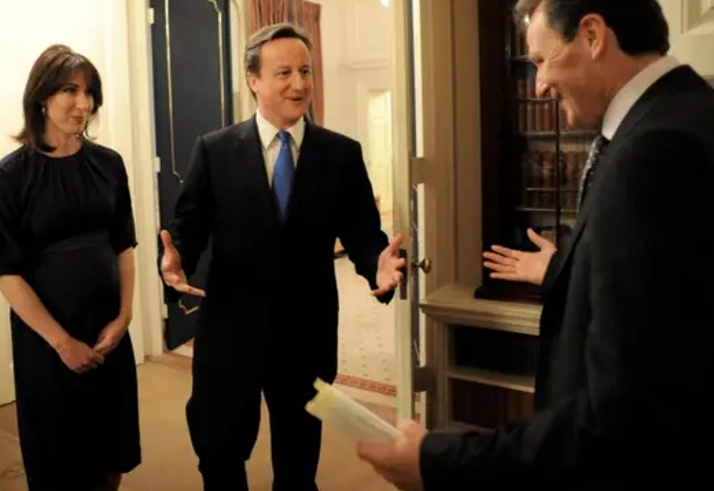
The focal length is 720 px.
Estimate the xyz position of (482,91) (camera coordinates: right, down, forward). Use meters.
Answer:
(0.44, -0.54, 2.52)

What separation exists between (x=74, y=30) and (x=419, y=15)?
2411mm

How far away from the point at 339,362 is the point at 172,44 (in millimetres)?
2142

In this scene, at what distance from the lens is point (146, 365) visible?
4294 mm

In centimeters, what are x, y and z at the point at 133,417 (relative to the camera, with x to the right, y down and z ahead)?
(-64, 49, 212)

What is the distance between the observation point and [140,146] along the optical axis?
167 inches

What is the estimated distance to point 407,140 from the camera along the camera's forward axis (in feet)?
6.63

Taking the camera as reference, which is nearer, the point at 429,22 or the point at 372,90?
the point at 429,22

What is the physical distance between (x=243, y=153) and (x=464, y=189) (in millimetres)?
838

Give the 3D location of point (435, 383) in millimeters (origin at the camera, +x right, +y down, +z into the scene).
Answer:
(256, 444, 2342)

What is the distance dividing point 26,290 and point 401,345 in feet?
3.37

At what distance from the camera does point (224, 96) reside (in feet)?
15.8

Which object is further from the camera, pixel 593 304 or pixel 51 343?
pixel 51 343

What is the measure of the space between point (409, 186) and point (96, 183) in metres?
0.88

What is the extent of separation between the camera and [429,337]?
92.7 inches

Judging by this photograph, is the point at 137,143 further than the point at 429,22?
Yes

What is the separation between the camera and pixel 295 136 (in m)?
2.04

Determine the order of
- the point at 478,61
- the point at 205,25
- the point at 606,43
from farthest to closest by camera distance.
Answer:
1. the point at 205,25
2. the point at 478,61
3. the point at 606,43

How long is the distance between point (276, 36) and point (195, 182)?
462 mm

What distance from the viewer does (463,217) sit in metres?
2.48

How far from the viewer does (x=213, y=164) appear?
2.04 metres

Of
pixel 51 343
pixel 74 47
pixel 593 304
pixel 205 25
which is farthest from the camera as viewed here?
pixel 205 25

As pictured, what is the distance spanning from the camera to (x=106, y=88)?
4048 mm
